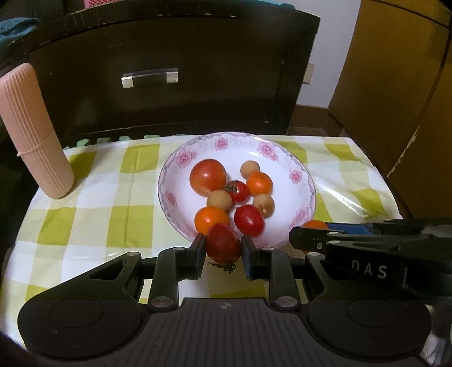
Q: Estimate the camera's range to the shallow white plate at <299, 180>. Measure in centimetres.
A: Depth: 26.1 centimetres.
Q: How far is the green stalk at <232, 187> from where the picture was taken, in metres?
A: Estimated at 0.235 metres.
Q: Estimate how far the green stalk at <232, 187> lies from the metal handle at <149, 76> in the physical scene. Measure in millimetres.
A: The distance is about 218 millimetres.
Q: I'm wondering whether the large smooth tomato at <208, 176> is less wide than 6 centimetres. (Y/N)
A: Y
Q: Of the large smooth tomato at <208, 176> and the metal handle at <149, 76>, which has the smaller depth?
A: The large smooth tomato.
